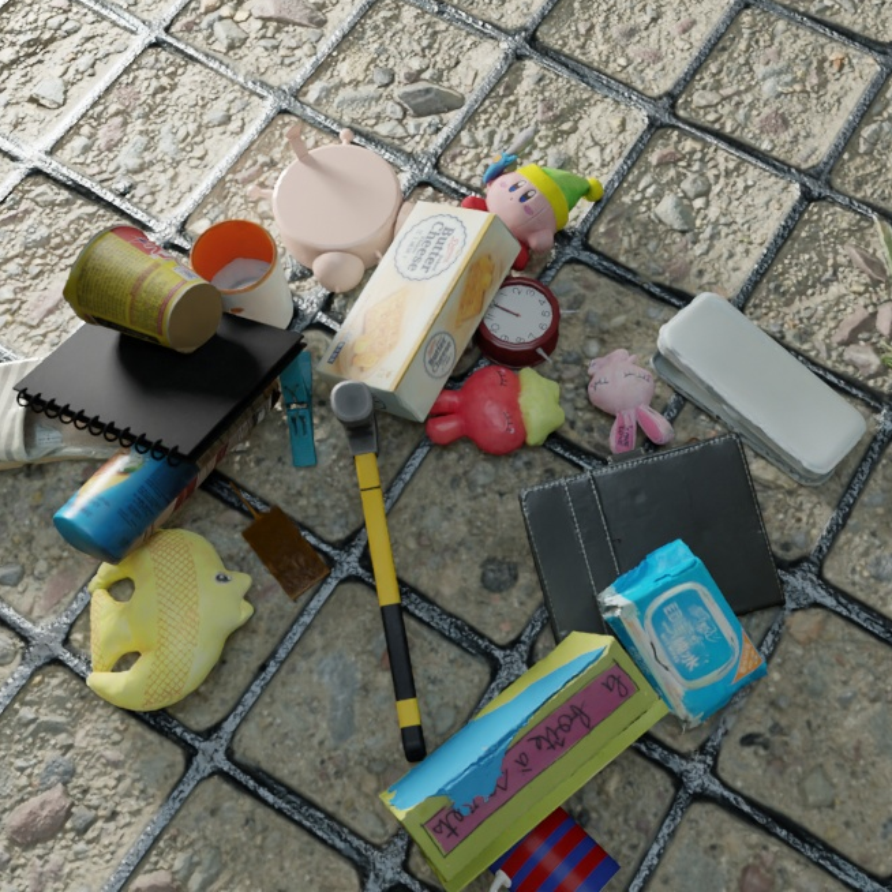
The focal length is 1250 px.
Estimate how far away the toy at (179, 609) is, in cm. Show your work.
Edge pixels: (169, 528), (169, 705)
Physical size ≈ 15.5 cm
Size in pixels = 705 - 528 = 177 px
Distance from the camera = focal length · physical size / size in pixels = 1250 · 15.5 / 177 = 109.5 cm
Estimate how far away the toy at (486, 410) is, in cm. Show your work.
Edge pixels: (431, 407), (565, 422)
Physical size ≈ 12.7 cm
Size in pixels = √((565 - 431)² + (422 - 407)²) = 135 px
Distance from the camera = focal length · physical size / size in pixels = 1250 · 12.7 / 135 = 117.6 cm
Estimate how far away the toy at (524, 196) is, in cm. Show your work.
Edge pixels: (596, 179), (512, 269)
Physical size ≈ 12.5 cm
Size in pixels = √((596 - 512)² + (269 - 179)²) = 123 px
Distance from the camera = focal length · physical size / size in pixels = 1250 · 12.5 / 123 = 127.0 cm
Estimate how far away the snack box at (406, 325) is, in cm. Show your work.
Edge pixels: (491, 212), (378, 407)
Physical size ≈ 21.4 cm
Size in pixels = √((491 - 378)² + (407 - 212)²) = 225 px
Distance from the camera = focal length · physical size / size in pixels = 1250 · 21.4 / 225 = 118.9 cm
